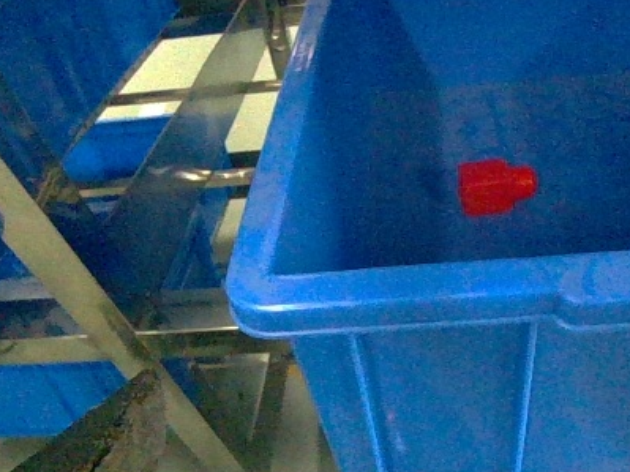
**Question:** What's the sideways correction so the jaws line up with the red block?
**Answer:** right 8.3 cm

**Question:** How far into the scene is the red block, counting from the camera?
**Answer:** approx. 50.3 cm

